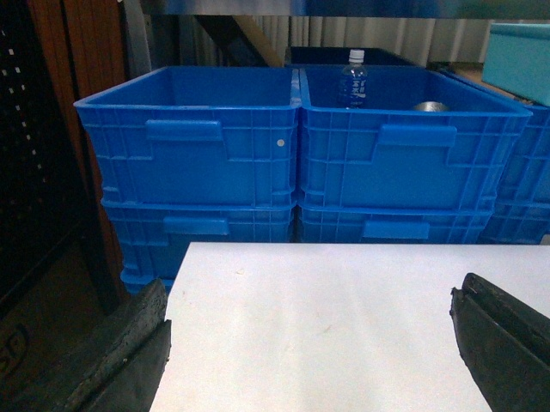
[INFO] TCP lateral offset to the dark-blue crate at [182, 135]: 14 cm left
[INFO] approach-axis distance from the fingertips to the dark-blue crate at [182, 135]: 38 cm
